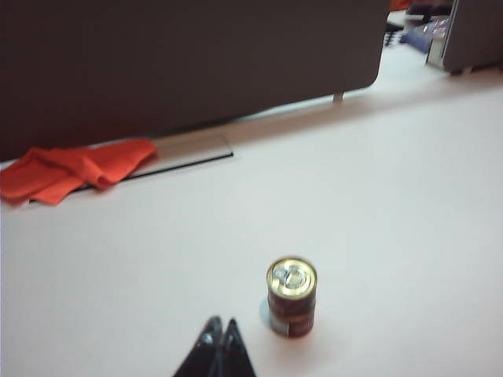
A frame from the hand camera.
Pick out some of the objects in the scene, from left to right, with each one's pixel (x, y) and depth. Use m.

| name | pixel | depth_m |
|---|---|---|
| red cloth | [47, 177] | 0.668 |
| dark gray divider panel | [73, 73] | 0.637 |
| small tin can | [291, 281] | 0.376 |
| dark gray divider panel | [475, 38] | 0.918 |

